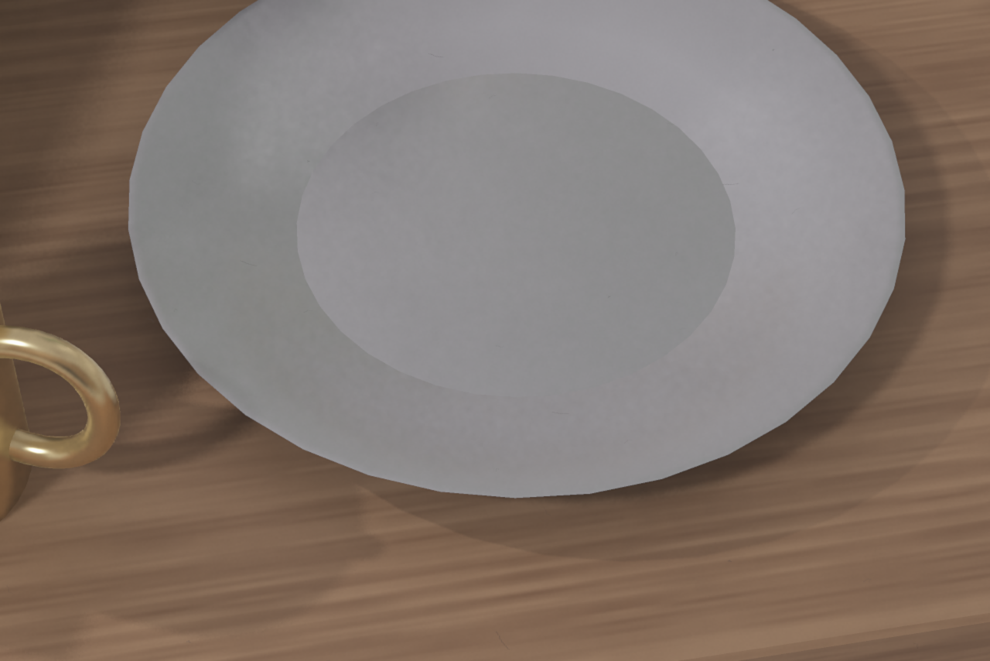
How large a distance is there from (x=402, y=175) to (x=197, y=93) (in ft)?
0.256

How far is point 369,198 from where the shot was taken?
848 millimetres

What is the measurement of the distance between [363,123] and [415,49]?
0.039 meters

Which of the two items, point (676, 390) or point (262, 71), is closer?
point (676, 390)

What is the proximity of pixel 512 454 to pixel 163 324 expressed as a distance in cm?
12.2

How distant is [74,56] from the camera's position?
2.949ft

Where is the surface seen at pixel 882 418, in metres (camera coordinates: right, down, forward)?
(0.127, 0.029, 0.792)

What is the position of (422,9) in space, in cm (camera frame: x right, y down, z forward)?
(-2.7, -11.9, 89.6)

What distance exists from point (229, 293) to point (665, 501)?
0.162 meters

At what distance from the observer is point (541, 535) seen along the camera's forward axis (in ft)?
2.496

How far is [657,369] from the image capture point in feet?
2.617

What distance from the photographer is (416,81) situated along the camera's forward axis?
0.885 metres

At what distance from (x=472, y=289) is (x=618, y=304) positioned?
0.050m

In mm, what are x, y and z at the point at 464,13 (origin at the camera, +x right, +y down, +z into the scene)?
(-11, -117, 898)

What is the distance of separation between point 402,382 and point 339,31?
0.160 meters

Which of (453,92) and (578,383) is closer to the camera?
(578,383)

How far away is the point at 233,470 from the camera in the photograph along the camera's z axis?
0.776 m

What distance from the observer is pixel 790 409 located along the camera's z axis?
0.762 meters

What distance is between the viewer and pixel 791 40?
0.875 metres

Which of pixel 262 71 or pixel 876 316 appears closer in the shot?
pixel 876 316

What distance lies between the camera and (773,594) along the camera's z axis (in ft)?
2.451
